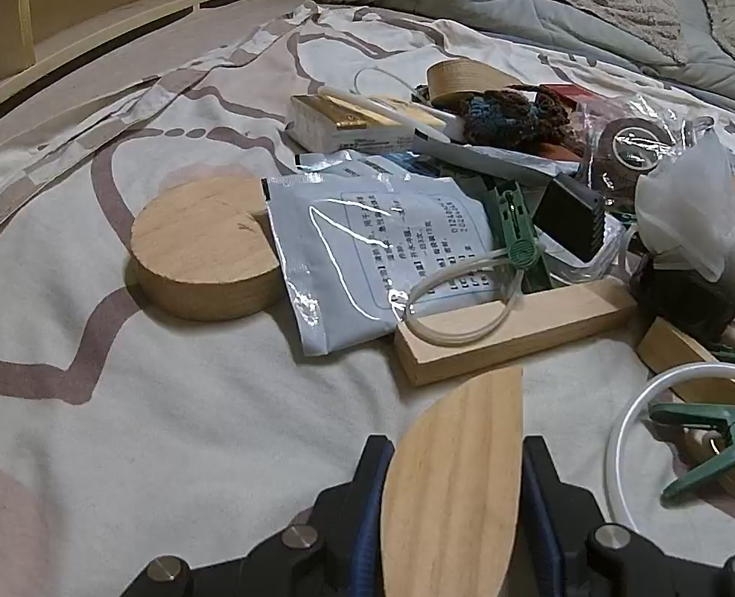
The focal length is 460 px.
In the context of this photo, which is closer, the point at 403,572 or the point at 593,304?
the point at 403,572

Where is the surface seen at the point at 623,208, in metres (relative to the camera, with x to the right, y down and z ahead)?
(0.138, -0.053, 0.219)

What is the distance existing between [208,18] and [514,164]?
626mm

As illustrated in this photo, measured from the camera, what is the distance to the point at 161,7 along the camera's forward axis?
0.536m

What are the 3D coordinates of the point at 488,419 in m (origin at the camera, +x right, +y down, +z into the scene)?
(0.030, 0.031, 0.110)

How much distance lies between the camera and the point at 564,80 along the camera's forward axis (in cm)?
44.9

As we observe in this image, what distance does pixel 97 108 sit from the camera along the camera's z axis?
23.7cm

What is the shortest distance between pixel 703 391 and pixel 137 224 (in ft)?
0.693

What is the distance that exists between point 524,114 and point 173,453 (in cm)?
25.7

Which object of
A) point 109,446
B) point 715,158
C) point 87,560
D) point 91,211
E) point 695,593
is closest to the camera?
point 695,593

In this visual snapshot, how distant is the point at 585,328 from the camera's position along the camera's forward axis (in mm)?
152

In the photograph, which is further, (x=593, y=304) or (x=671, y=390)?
(x=593, y=304)

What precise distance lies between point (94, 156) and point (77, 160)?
0.012 metres

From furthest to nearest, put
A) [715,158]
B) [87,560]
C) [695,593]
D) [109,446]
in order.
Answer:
[715,158] > [109,446] > [87,560] > [695,593]

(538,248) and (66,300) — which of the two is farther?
(538,248)

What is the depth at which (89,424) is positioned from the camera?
0.106 meters

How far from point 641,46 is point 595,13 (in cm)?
11.0

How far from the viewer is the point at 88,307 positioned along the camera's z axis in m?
0.136

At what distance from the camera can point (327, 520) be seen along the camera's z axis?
85 mm

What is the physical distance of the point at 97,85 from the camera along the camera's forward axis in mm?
355

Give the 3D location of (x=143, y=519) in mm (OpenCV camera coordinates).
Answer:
(-56, 50, 91)

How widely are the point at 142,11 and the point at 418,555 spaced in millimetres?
751

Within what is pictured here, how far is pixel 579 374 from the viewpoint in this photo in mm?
142
